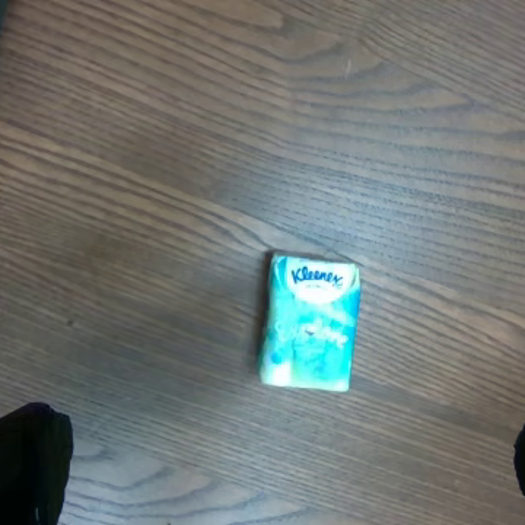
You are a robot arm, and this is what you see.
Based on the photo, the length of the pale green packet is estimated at 7 cm.
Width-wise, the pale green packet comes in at 5 cm.
